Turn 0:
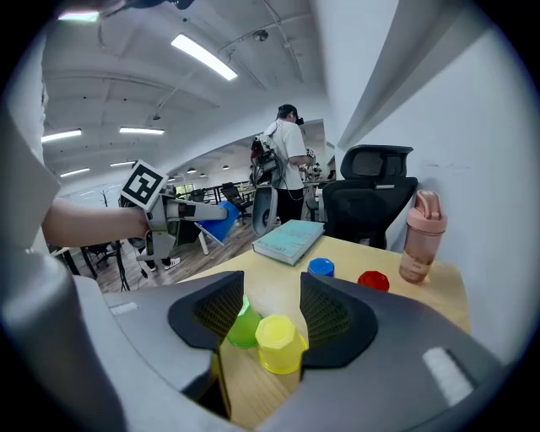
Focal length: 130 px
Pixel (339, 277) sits 25.8 cm from the camera.
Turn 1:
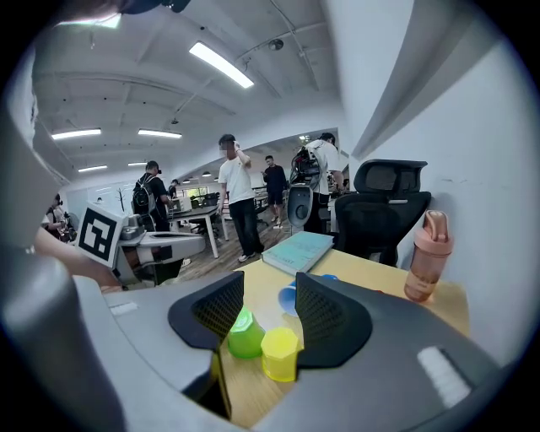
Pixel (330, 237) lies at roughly 47.9 cm from the camera.
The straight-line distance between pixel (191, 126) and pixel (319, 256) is 564.2 cm.
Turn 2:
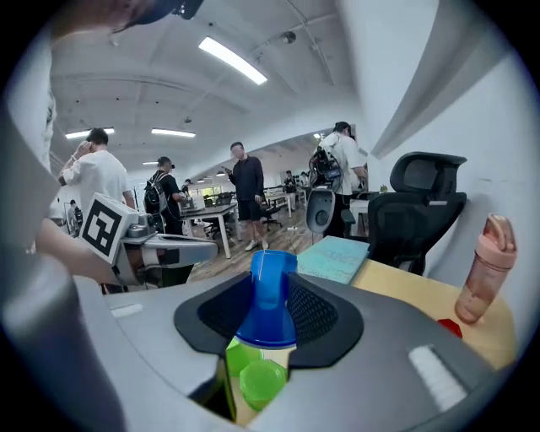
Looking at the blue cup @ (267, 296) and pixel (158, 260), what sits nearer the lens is the blue cup @ (267, 296).
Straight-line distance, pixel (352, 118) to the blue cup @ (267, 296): 311.7 cm.
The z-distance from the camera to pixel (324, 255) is 35.9 cm.
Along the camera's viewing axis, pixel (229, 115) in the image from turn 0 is 291.2 cm out.
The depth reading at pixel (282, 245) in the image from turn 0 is 38.7 cm.
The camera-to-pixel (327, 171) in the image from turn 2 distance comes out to 104.2 cm.
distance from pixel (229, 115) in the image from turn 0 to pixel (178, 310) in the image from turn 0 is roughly 406.0 cm
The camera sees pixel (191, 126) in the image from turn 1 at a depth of 375.2 cm.
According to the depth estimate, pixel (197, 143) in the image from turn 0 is 354.6 cm from the camera.
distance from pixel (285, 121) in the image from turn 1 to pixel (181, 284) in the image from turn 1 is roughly 343.0 cm
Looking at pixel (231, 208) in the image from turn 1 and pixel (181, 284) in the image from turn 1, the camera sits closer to pixel (181, 284) in the image from turn 1.
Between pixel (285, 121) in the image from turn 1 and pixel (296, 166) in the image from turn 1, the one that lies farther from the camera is pixel (285, 121) in the image from turn 1.
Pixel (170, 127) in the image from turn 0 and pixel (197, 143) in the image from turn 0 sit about 159.9 cm from each other.
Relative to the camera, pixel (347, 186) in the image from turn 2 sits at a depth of 105.5 cm.
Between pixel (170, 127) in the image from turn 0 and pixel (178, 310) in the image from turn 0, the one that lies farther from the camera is pixel (170, 127) in the image from turn 0.
